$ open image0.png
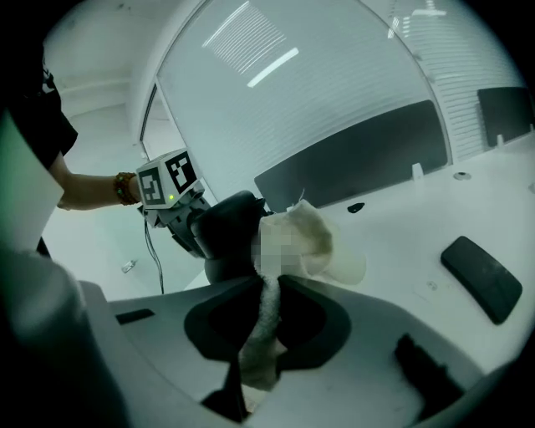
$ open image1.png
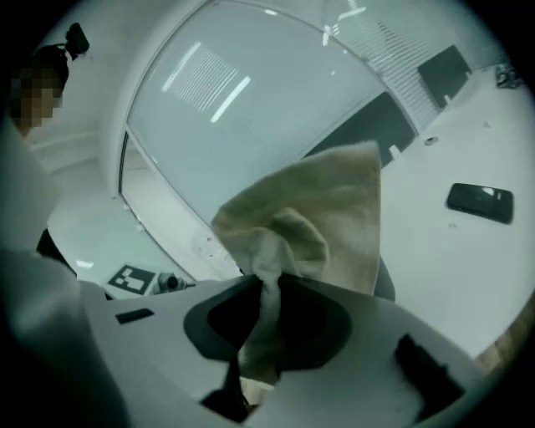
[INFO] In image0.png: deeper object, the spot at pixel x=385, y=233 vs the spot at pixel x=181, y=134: the spot at pixel x=181, y=134
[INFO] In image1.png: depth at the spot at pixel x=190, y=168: 0.646 m
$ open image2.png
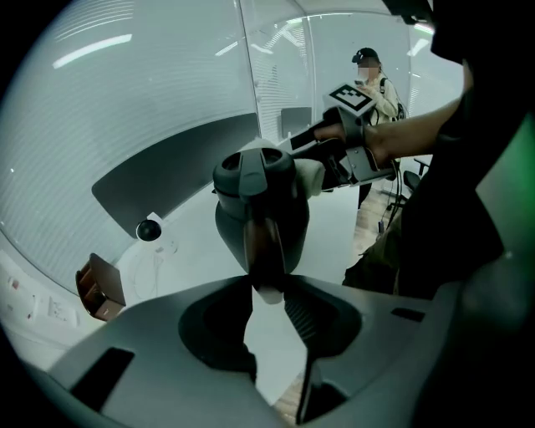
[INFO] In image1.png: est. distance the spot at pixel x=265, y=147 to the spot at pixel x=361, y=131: 0.415 m
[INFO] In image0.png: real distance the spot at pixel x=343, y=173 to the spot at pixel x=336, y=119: 0.206 m
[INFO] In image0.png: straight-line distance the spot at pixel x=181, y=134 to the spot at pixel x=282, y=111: 0.740 m
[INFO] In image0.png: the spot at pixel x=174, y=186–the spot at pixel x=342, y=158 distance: 0.498 m
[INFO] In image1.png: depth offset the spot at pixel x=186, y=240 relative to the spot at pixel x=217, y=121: 0.812 m
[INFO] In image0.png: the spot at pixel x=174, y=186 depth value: 0.150 m
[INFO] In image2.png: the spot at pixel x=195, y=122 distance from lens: 0.415 m
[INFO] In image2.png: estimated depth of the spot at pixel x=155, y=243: 0.260 m
